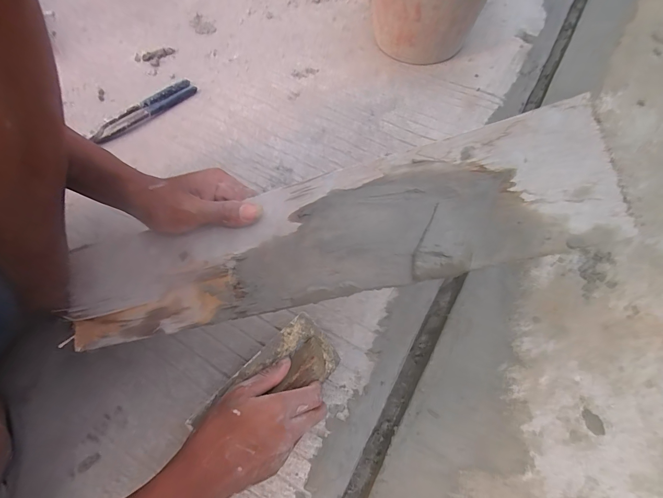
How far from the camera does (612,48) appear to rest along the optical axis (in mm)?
665

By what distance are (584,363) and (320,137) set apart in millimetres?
495

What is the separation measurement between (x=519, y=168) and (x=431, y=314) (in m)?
0.25

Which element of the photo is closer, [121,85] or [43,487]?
[43,487]

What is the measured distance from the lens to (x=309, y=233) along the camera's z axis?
0.29 metres

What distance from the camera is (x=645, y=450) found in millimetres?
335

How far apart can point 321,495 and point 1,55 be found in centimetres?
43.0

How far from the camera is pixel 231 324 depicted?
42.5 cm

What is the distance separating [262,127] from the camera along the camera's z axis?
58.8 cm

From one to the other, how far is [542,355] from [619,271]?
0.17 m

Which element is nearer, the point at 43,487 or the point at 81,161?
the point at 81,161

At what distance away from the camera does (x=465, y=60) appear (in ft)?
2.18

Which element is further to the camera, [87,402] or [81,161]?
[87,402]

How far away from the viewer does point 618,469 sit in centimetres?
32.9

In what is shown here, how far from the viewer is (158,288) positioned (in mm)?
312

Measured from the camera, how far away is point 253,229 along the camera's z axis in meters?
0.30

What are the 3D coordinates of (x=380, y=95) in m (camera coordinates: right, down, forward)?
(0.093, -0.292, 0.623)

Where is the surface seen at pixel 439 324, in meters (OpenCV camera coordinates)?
(0.148, 0.104, 0.450)

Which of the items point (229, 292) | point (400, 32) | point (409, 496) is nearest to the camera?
point (229, 292)

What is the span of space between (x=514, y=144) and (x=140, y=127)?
602 millimetres

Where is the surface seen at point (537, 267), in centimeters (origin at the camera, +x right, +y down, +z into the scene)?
(27.9, 2.5, 44.5)

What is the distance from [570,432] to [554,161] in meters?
0.29

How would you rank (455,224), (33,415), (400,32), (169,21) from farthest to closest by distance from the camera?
(169,21) > (400,32) > (33,415) > (455,224)
